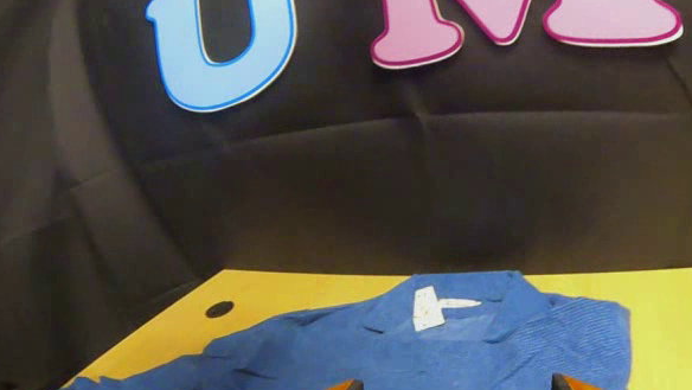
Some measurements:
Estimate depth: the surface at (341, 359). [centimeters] The camera is 38.0 cm from the surface at (341, 359).
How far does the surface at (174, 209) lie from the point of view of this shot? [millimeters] About 748 mm from the camera.
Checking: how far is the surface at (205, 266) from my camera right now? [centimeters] Maybe 79.3 cm.
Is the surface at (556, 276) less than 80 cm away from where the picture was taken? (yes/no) yes
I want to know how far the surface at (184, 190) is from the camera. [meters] I'd say 0.718 m.
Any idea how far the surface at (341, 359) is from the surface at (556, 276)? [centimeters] I'd say 29.7 cm.
